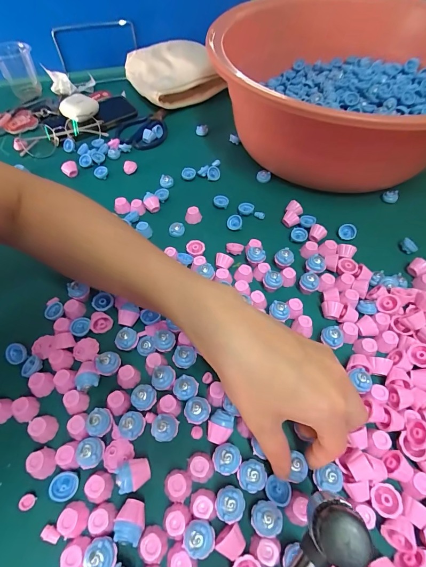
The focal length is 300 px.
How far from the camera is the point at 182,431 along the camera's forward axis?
249 mm

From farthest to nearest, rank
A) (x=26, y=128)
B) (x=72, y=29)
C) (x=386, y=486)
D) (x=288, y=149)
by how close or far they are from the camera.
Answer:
(x=72, y=29), (x=26, y=128), (x=288, y=149), (x=386, y=486)

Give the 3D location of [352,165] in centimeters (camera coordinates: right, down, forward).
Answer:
(16.1, -13.7, 35.1)

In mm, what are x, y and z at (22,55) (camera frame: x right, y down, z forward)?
(-334, -401, 533)

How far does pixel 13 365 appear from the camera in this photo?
0.277 metres

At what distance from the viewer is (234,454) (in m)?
0.224

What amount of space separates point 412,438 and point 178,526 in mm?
184

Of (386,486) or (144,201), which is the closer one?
(386,486)

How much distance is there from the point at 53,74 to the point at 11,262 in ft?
1.361

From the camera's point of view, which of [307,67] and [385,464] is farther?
[307,67]

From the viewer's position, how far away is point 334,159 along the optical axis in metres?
0.345

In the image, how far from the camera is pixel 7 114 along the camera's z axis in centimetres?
50.4

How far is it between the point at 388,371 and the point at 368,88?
0.428 meters

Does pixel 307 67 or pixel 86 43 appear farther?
pixel 86 43

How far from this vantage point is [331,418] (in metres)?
0.173

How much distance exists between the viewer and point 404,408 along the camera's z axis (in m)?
0.248

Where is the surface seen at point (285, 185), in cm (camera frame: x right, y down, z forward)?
(10.1, -13.6, 42.0)

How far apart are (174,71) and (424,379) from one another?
568 millimetres

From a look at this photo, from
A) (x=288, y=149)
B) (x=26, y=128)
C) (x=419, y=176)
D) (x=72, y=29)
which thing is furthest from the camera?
(x=72, y=29)

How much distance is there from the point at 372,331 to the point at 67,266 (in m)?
0.278

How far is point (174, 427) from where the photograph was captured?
238mm

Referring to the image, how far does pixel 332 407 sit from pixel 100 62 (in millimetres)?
729

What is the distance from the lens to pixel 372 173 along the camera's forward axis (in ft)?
1.187
